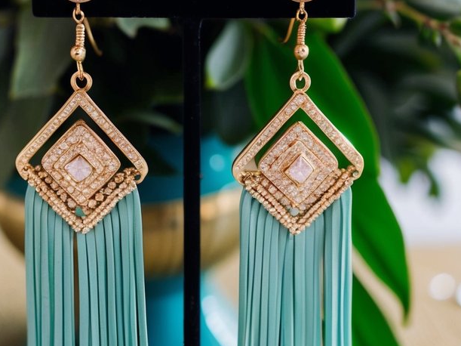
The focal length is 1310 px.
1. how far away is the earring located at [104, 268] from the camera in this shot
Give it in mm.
Around 265 mm.
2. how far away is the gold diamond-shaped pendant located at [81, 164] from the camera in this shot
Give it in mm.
Around 258 mm.
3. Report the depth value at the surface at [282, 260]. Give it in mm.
Around 265 mm.
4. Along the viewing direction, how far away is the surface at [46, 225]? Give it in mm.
Around 263 mm.
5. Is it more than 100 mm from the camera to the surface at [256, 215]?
Yes.
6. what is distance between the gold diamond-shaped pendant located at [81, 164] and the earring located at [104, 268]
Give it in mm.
Around 22 mm.
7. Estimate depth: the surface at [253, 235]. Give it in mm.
Around 263 mm.
